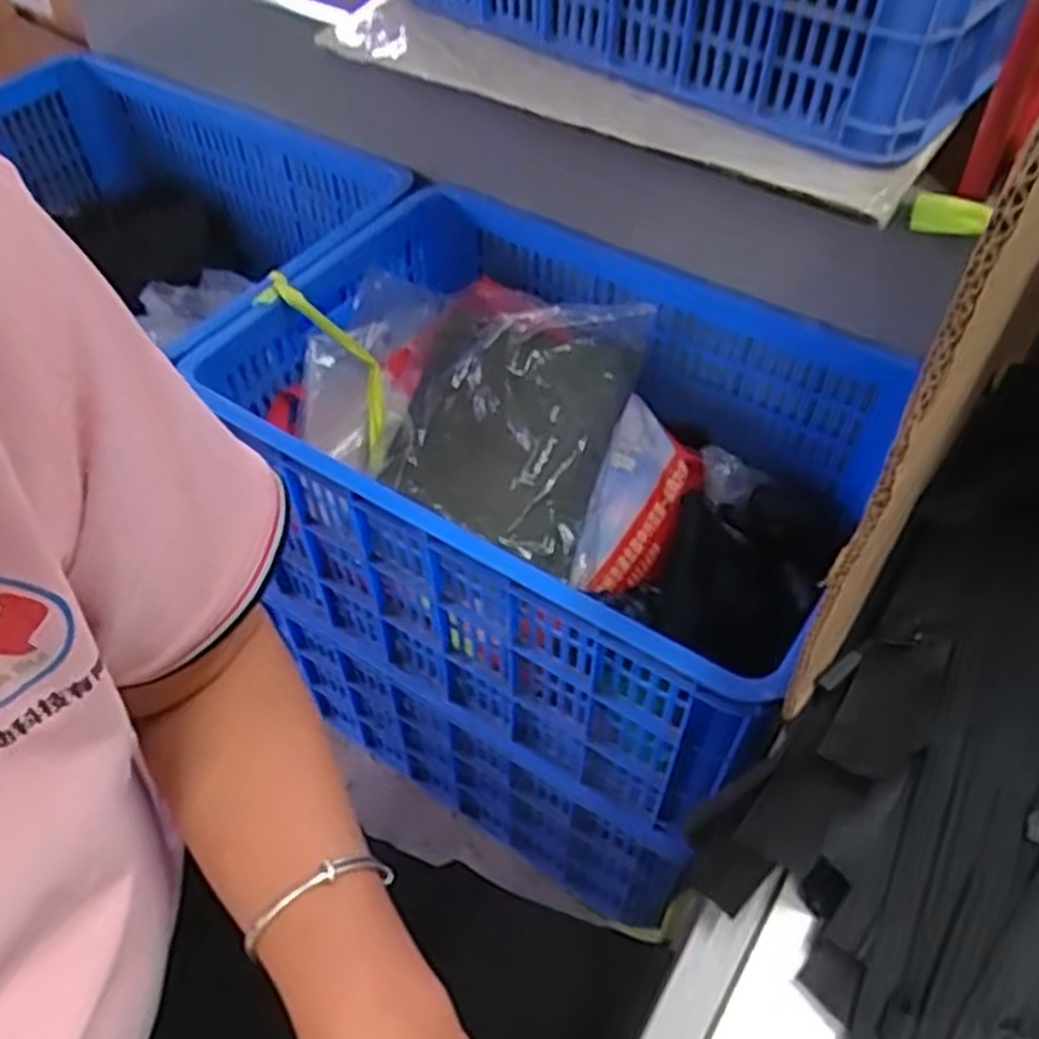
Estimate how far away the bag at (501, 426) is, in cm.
91.5
